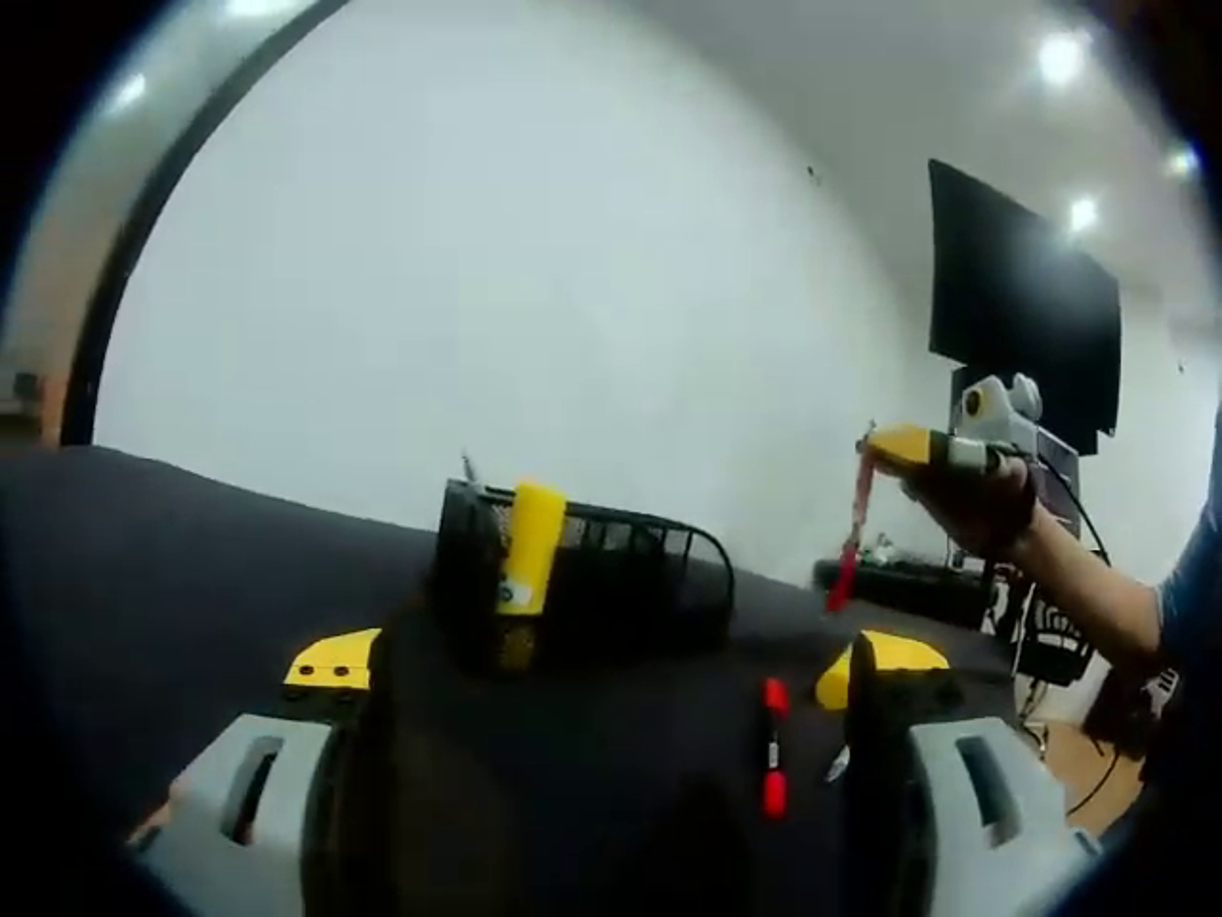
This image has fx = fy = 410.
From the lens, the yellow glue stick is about 21 centimeters away.
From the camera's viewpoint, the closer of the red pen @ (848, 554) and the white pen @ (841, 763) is the white pen.
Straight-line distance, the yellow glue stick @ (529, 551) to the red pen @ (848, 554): 21 centimeters.
